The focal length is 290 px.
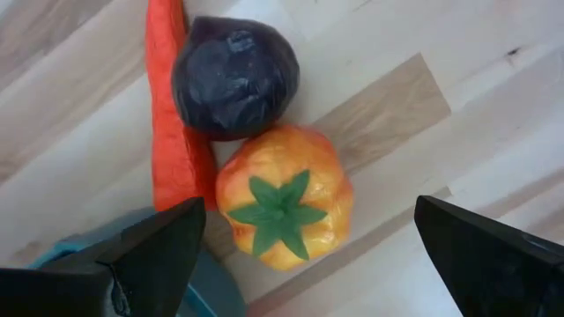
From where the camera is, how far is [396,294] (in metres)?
0.223

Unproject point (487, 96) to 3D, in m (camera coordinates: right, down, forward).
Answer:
(0.133, -0.043, 0.185)

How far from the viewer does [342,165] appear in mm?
197

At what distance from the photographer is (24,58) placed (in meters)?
0.180

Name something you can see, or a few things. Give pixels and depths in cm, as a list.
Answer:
- green stalk [284, 209]: 13.7 cm
- dark purple ball-shaped vegetable [234, 78]: 12.5 cm
- orange carrot [176, 132]: 16.3 cm

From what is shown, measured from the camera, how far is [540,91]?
185mm

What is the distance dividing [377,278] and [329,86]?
15.0 cm

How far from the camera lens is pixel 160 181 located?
0.553 feet

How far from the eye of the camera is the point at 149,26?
0.159 m

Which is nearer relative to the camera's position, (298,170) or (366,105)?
(298,170)

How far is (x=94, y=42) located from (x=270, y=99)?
0.429 feet

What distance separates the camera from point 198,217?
0.329ft

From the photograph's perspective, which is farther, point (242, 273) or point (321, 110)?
point (242, 273)

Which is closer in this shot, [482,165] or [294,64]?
[294,64]

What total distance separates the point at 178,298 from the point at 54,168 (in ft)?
0.575

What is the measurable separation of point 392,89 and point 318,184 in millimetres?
92

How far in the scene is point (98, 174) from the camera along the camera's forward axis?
0.657 feet

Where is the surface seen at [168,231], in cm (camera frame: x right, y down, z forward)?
(-3.3, 2.0, 8.0)
